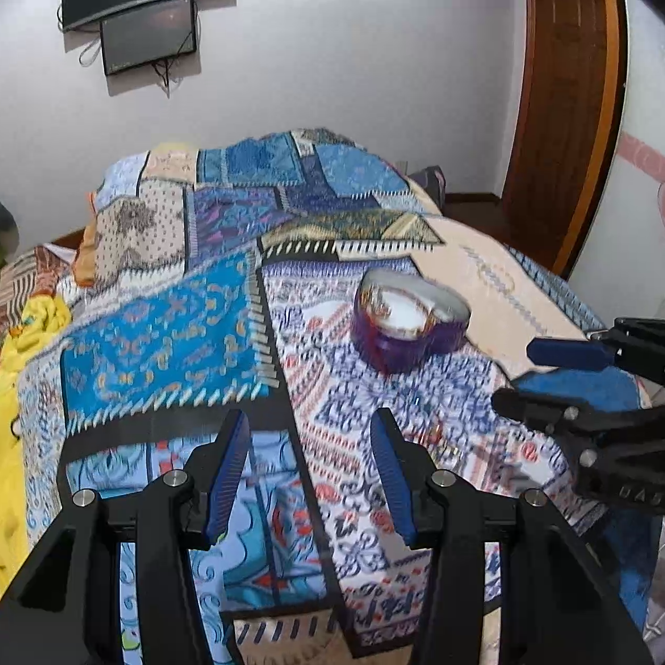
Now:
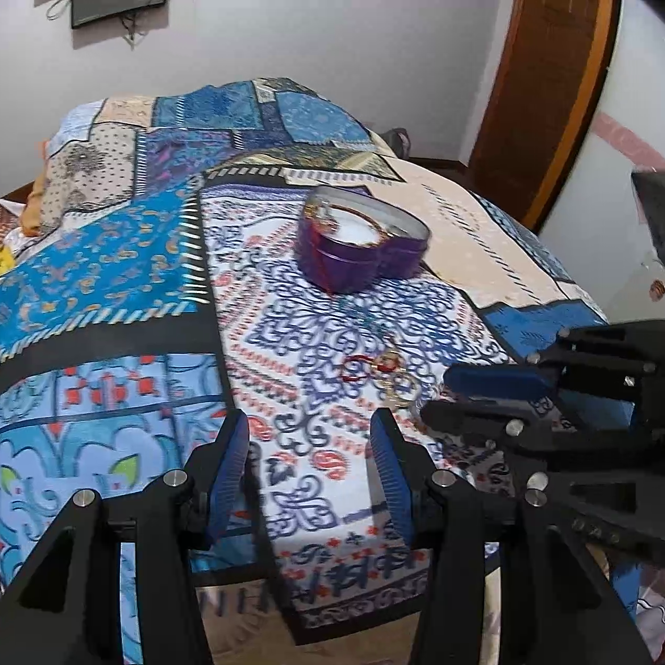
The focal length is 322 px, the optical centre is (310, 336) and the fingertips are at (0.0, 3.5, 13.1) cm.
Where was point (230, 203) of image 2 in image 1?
[289, 283]
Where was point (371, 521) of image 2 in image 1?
[416, 564]
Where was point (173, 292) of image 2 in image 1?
[246, 374]
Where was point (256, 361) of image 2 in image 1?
[324, 437]
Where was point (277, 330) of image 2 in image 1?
[340, 411]
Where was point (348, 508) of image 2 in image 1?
[398, 554]
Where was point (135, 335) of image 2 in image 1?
[217, 414]
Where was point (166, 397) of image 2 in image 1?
[252, 470]
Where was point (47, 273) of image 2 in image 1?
[121, 346]
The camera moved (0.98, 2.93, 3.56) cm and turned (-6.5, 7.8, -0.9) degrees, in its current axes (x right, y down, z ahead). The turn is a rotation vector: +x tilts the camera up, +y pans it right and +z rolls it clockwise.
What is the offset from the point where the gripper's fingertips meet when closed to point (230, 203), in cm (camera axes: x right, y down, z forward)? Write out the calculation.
Match in image 1: (289, 283)
Lens distortion: too large to triangulate
Depth ≈ 25.1 cm
Right of the camera ≈ -6.8 cm
Down from the camera ≈ -11.2 cm
From the fingertips = (right, down, depth) - fingertips = (-6.8, -11.2, 25.1) - (0.0, 3.5, 13.1) = (-6.8, -14.7, 12.0) cm
If I closed now, would that point be between the fingertips? no
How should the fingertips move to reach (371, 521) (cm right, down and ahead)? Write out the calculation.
Match in image 1: (416, 564)
Lens distortion: too large to triangulate
Depth ≈ 11.7 cm
Right of the camera ≈ 2.6 cm
Down from the camera ≈ 7.8 cm
From the fingertips = (right, down, depth) - fingertips = (2.6, 7.8, 11.7) - (0.0, 3.5, 13.1) = (2.6, 4.3, -1.4) cm
If I closed now, would that point be between the fingertips? no
